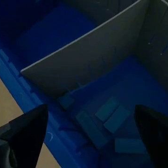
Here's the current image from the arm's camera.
Q: the grey divider wall at 85,53 or the point at 77,118 nearer to camera
A: The grey divider wall at 85,53.
Q: How far is the point at 82,133 from me, looking through this camera?
A: ~329 mm.
Q: Let me know how far beyond the point at 140,158 the point at 26,14 sits along the viewing direction.
A: ~118 mm.
Q: Tell me the distance from the viewpoint to the point at 40,61.
A: ~216 mm.
Q: Please compare the point at 57,53 and the point at 91,109 and say which is nearer to the camera.
A: The point at 57,53.
Q: Estimate the distance that separates the grey divider wall at 85,53 and the point at 26,14.
A: ~291 mm.
